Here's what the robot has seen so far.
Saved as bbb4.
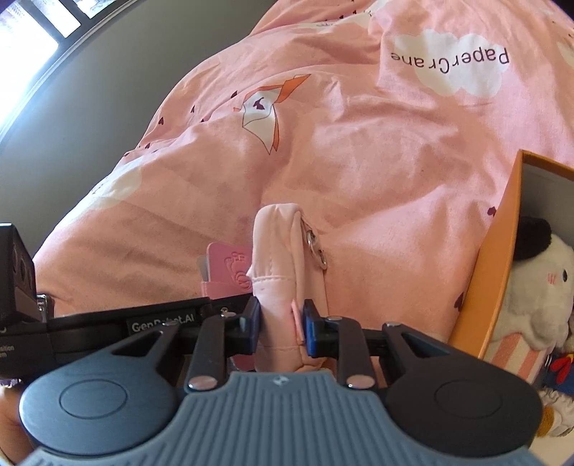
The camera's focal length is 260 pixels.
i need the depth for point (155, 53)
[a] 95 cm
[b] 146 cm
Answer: a
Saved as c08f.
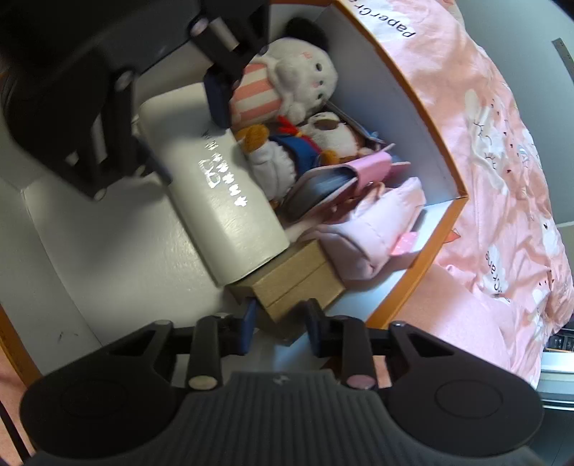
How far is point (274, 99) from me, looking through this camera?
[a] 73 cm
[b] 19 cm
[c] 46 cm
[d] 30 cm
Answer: b
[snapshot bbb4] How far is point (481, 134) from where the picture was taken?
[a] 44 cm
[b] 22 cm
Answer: b
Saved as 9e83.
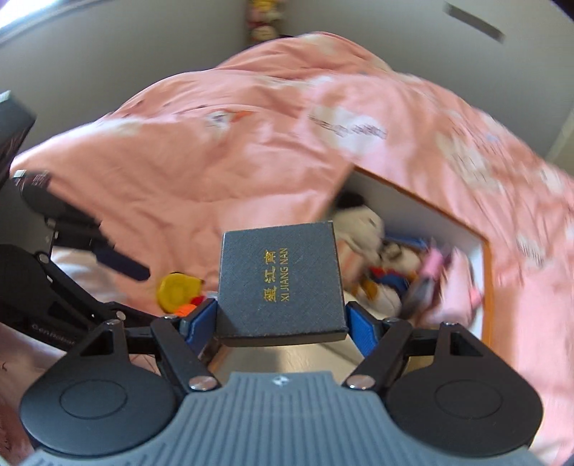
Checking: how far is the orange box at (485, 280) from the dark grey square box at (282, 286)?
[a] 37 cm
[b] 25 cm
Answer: b
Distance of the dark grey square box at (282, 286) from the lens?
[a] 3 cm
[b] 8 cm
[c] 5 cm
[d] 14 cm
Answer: d
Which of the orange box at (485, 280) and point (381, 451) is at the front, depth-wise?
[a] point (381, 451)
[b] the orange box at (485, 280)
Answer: a
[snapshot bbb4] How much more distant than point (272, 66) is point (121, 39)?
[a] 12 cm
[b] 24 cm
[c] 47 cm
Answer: c
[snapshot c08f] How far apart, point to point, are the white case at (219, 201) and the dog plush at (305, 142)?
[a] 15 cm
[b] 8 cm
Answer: b
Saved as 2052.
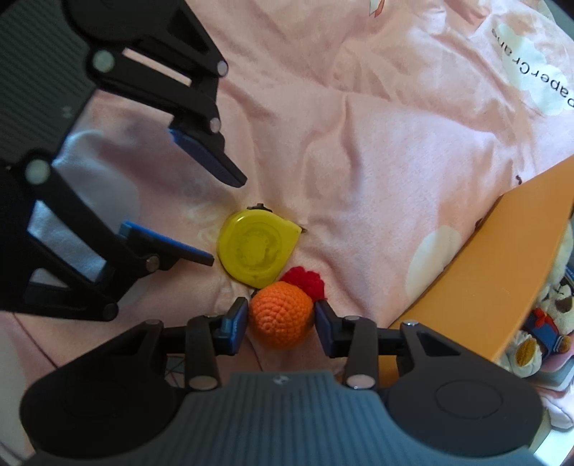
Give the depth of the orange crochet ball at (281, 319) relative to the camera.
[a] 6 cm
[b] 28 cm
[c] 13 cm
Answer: c
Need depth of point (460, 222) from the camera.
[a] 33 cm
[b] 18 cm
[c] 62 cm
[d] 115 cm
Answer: b
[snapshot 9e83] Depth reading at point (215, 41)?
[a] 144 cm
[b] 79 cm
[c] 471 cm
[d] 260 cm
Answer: a
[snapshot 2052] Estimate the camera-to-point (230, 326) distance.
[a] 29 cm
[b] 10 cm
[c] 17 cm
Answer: b
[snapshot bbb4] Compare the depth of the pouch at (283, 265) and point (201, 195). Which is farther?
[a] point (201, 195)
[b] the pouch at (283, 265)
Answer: a
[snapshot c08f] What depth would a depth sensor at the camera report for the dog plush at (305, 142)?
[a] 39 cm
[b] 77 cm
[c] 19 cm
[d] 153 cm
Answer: c
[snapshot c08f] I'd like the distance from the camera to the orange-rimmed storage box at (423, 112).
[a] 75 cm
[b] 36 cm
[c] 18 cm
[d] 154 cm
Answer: c
